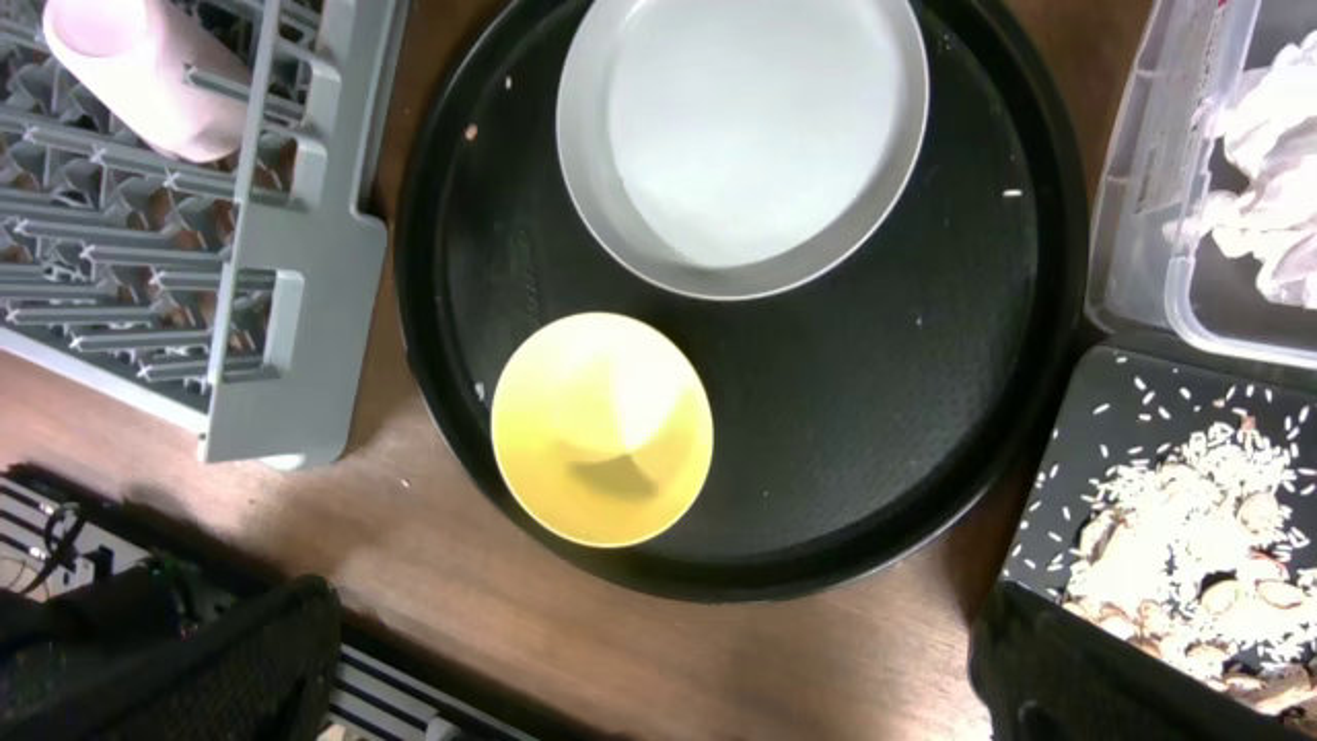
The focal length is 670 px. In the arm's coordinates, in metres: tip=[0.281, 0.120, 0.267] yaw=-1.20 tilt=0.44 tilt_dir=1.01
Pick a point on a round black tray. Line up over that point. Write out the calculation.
Round black tray: at (879, 373)
Going straight down, the gripper lands at: (793, 396)
Error right in the image ~ 0.043 m
Error up in the image ~ 0.014 m
Image right, in the arm's axes = (cos(yaw), sin(yaw)) = (cos(-1.20), sin(-1.20)) = (0.362, -0.932)
Image up, in the arm's axes = (-sin(yaw), cos(yaw)) = (0.932, 0.362)
Move = error right * image right + error up * image up = 0.043 * (0.362, -0.932) + 0.014 * (0.932, 0.362) = (0.029, -0.035) m
Goal = tip + move = (0.281, 0.120) + (0.029, -0.035) = (0.310, 0.085) m
Length of the move = sqrt(0.029**2 + (-0.035)**2) = 0.045 m
Lined up to begin with (within 0.02 m)? 0.045 >= 0.02, so no
